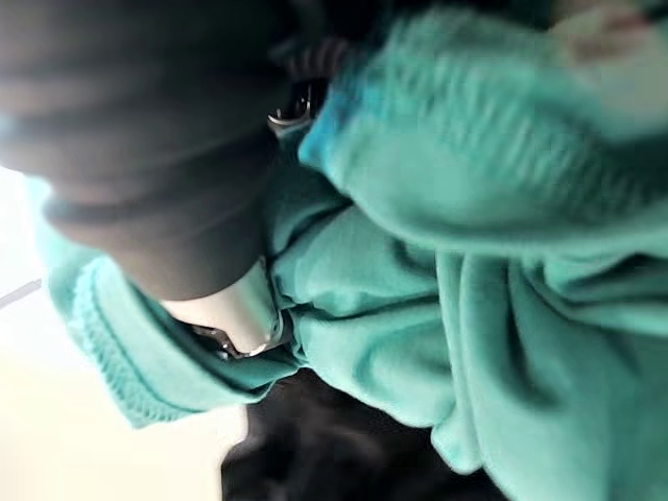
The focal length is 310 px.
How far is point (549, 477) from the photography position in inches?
3.45

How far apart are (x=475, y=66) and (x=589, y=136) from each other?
1.37 inches

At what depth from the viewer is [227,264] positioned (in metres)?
0.10

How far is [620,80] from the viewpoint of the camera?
77mm

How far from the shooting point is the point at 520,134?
8.4cm

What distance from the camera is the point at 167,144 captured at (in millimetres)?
64

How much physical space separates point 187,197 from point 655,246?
11.6 cm

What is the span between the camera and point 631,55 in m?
0.07

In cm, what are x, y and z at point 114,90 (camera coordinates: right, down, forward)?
(-3.6, -2.9, 5.4)

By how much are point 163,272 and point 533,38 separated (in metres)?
0.12

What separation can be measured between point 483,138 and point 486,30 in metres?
0.03

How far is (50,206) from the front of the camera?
7.6 centimetres

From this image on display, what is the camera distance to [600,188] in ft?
0.27

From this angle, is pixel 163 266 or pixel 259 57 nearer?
pixel 259 57

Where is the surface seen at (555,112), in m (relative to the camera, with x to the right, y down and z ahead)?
(0.060, -0.039, 0.081)

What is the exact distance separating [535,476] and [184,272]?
0.373 ft

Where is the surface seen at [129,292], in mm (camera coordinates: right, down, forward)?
(-67, 10, 108)

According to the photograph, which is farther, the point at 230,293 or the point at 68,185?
the point at 230,293

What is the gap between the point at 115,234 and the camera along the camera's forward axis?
0.260 feet

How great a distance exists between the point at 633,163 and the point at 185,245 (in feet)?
0.39
